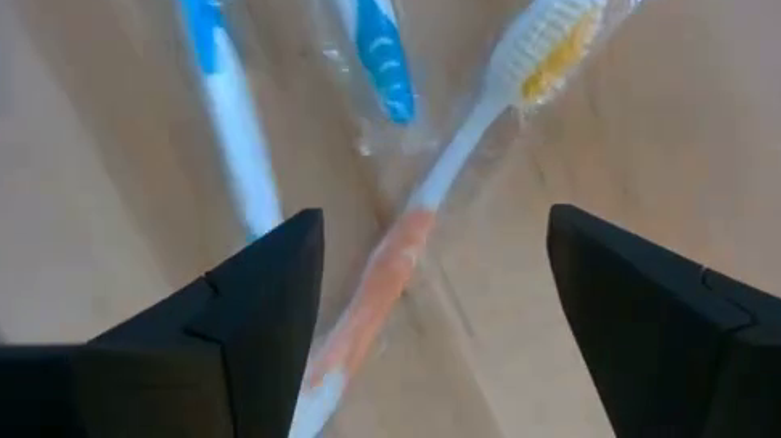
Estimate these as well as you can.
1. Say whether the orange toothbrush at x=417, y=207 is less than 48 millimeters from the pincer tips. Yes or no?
Yes.
